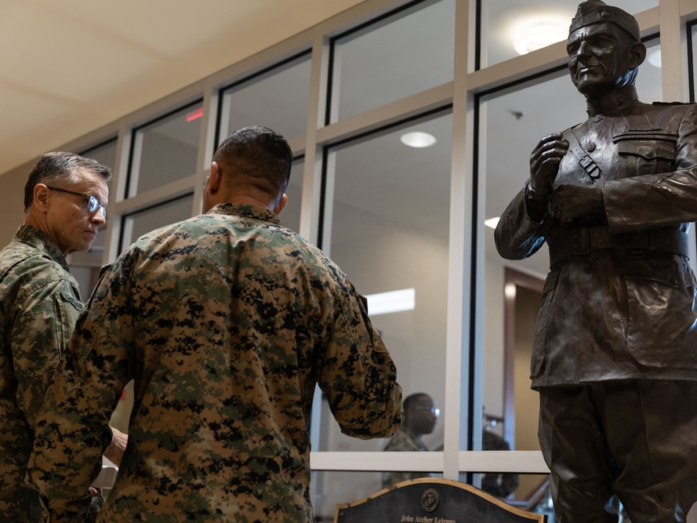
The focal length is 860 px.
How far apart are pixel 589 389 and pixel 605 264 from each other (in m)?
0.33

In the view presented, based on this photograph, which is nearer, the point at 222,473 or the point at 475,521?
the point at 222,473

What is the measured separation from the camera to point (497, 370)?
13.1 feet

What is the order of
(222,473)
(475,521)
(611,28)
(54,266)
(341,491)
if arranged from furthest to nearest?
(341,491) → (475,521) → (611,28) → (54,266) → (222,473)

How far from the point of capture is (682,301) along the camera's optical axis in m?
2.21

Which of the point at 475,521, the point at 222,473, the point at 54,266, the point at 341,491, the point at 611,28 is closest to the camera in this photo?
the point at 222,473

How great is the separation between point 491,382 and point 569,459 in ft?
5.54

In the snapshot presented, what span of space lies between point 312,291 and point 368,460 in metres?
2.62

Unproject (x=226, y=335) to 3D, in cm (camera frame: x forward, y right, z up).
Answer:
(150, -21, -13)

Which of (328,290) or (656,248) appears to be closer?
(328,290)

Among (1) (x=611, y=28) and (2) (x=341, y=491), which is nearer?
(1) (x=611, y=28)

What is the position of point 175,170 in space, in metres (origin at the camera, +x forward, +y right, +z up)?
(6.00, -1.22, 0.64)

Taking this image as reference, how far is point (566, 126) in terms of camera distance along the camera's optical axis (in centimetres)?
388

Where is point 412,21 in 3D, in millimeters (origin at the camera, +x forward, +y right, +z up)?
(4700, 352, 1315)

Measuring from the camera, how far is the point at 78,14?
493 cm

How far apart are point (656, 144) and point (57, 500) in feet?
5.75

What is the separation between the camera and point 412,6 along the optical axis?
468 centimetres

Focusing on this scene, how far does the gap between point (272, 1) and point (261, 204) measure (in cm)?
334

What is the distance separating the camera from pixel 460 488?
3.30m

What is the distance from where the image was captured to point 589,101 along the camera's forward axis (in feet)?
8.27

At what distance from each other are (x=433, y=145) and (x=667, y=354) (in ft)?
8.18

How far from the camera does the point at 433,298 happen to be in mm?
4298

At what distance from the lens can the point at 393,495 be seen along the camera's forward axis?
3.49 m
